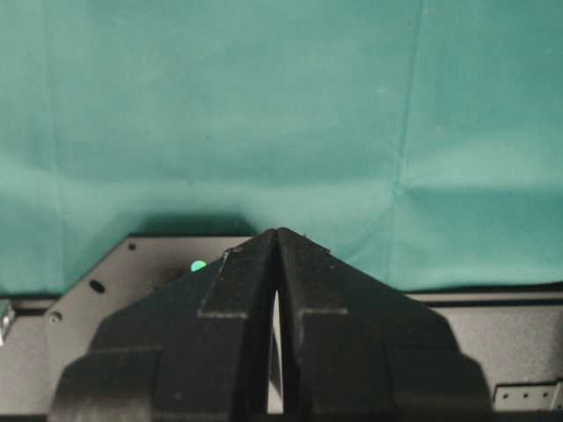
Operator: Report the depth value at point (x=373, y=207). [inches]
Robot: 10.4 inches.
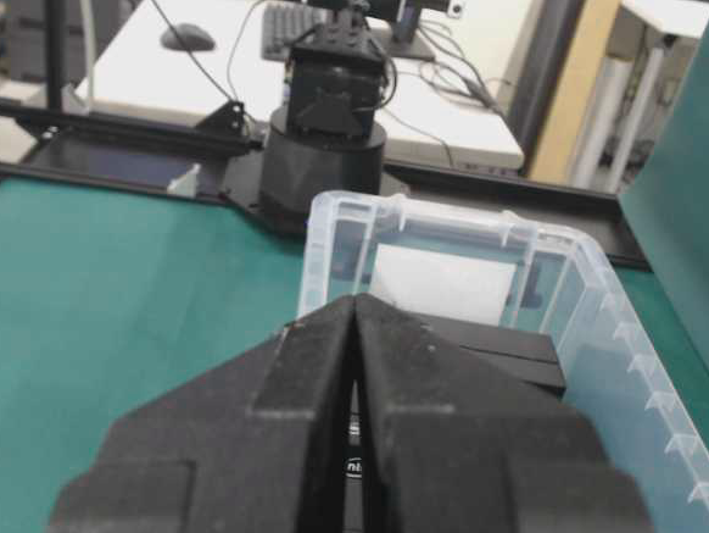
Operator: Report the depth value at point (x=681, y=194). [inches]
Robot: 26.6 inches.
